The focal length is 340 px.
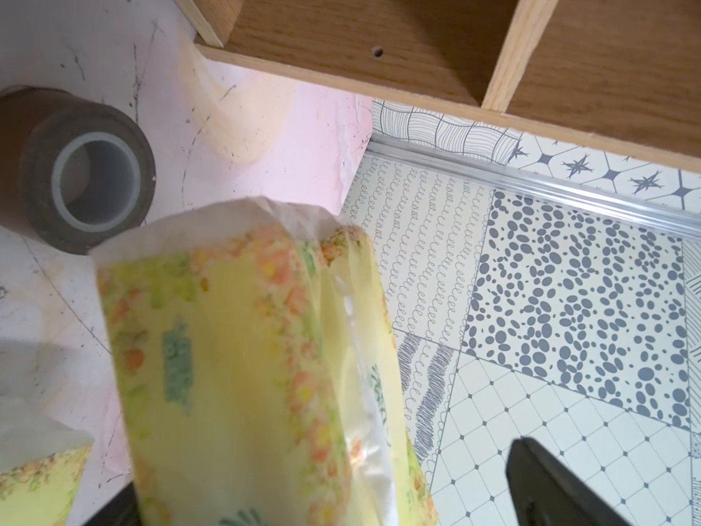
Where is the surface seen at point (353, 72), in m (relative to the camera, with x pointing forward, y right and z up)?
(0.177, 0.002, 0.092)

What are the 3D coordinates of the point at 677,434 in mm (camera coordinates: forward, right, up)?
(498, 482, -237)

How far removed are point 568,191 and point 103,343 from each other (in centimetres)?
74.5

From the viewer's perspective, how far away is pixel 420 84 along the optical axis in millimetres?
169

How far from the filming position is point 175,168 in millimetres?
209

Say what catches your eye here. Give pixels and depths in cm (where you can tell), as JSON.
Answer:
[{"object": "yellow-green tissue pack", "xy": [242, 390]}, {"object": "brown tape roll", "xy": [56, 169], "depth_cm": 12.1}]

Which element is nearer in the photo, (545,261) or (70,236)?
(70,236)

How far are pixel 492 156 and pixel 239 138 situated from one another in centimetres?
55.6

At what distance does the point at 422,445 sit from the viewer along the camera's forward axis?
52.0cm

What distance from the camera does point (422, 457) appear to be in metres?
0.515

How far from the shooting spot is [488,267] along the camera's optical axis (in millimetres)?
625

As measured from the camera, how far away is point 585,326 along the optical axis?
0.570 meters

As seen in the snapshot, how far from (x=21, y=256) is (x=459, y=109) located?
0.664ft

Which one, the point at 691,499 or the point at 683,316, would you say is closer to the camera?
the point at 691,499

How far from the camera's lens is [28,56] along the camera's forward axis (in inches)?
4.99

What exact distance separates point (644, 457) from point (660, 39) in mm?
568

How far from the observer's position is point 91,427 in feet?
0.666
